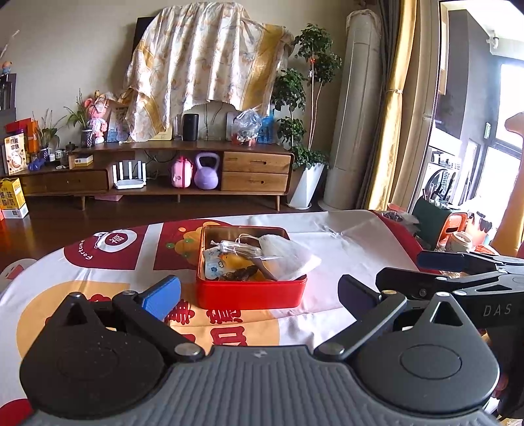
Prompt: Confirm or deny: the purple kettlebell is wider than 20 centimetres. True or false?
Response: False.

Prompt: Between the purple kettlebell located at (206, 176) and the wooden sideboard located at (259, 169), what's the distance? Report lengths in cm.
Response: 38

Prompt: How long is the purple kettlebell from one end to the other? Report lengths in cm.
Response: 27

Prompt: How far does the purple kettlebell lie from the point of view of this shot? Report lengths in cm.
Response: 170

